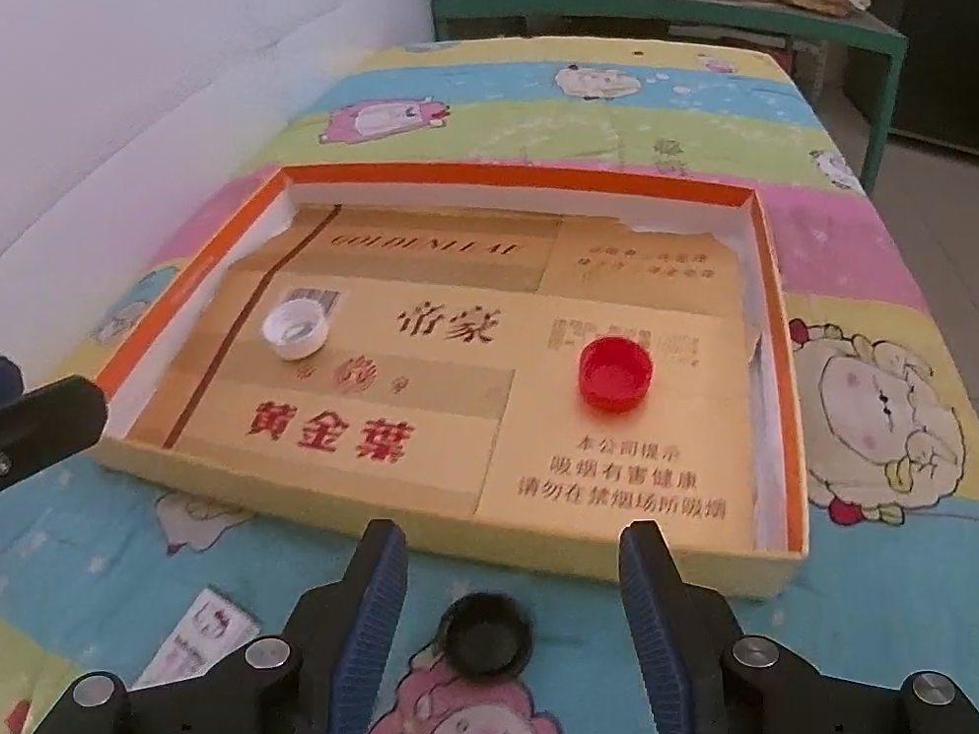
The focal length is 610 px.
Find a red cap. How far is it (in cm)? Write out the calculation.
Location: (613, 367)
Edges: (579, 374), (652, 374)
Size in the image = 652 - 579 = 73 px
Physical size ~ 3.1 cm
Depth = focal length * physical size / size in the image = 610 * 3.1 / 73 = 25.9 cm
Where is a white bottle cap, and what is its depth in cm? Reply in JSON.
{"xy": [295, 328], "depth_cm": 27.4}
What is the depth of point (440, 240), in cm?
34.3
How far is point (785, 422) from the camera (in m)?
0.214
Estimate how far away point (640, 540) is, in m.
0.110
